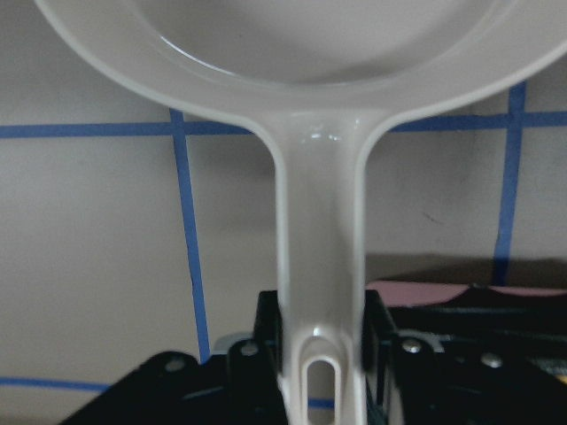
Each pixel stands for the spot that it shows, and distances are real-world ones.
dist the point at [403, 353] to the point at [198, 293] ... 264 mm
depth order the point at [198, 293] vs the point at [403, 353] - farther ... The point at [198, 293]
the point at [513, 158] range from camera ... 287 mm
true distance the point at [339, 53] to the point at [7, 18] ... 262 mm
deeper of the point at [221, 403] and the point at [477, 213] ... The point at [477, 213]
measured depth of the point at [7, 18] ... 297 mm
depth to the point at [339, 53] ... 186 mm
